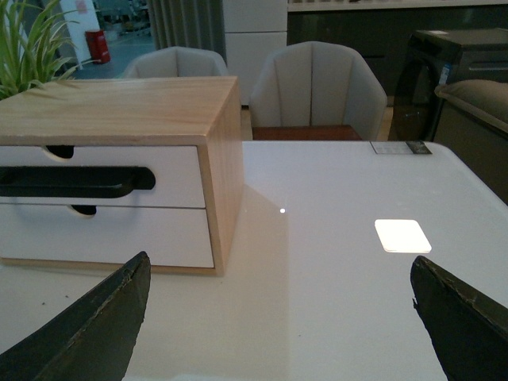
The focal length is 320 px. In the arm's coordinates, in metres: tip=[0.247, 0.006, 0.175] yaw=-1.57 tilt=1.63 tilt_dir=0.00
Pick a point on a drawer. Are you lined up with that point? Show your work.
Drawer: pixel (171, 186)
Spot straight below the gripper: below the picture
Offset right in the picture: about -0.107 m
Offset up in the picture: about 0.252 m
Picture right, in the arm's axes = (cos(yaw), sin(yaw)) = (cos(-1.57), sin(-1.57)) = (0.001, -1.000)
Picture up, in the arm's axes = (-sin(yaw), cos(yaw)) = (1.000, 0.001)
Move = offset right * picture right + offset up * picture up = -0.107 * (0.001, -1.000) + 0.252 * (1.000, 0.001) = (0.252, 0.107) m
Target = tip + move = (0.247, 0.006) + (0.252, 0.107) = (0.499, 0.113) m
Length of the move = sqrt(0.252^2 + 0.107^2) = 0.274 m
Lined up (within 0.02 m)? 0.274 >= 0.02, so no
